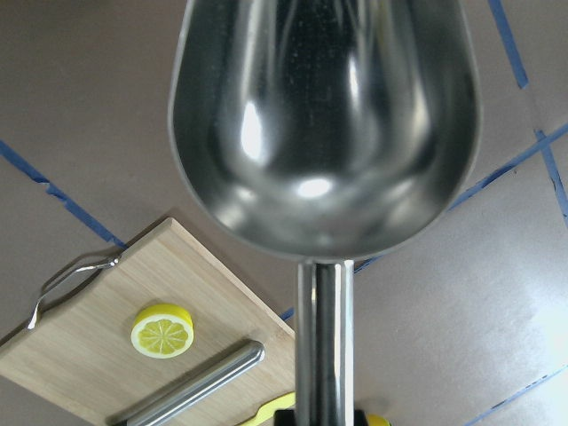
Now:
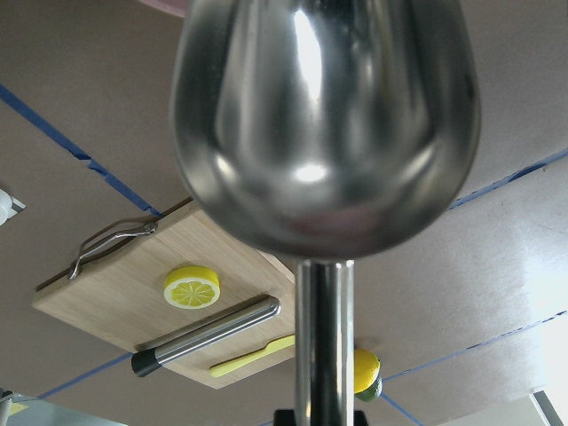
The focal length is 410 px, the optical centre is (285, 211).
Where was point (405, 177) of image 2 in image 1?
moved
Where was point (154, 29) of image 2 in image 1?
[106, 41]
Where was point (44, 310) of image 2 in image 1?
[1, 371]
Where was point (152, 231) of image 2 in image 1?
[115, 262]
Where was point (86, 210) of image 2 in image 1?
[46, 244]
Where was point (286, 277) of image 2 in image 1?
[267, 315]
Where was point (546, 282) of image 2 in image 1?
[556, 311]
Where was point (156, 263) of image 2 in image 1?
[122, 301]
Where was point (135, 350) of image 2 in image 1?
[105, 424]
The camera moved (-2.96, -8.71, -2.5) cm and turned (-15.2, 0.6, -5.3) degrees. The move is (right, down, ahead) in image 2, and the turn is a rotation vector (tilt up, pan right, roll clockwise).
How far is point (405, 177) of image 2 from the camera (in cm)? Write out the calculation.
Match in image 1: it moved, so can't triangulate
Depth by eye ≈ 9.0 cm
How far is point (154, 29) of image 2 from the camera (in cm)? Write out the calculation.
Match in image 1: (106, 41)
Lens distortion: small
Without the rotation = (106, 41) rotated by (15.2, -0.6, 5.3) degrees = (94, -128)
Disparity in y = -128 − 29 = -157 px
Pixels from centre = -128 − 211 = -339 px
Depth = (focal length × move down − pixels from centre × move ahead) / disparity = (410 × (-8.71) − (-339) × (-2.5)) / (-157) = (-3571.1 − 847.5) / (-157) = -4418.6 / (-157) = 28.1 cm
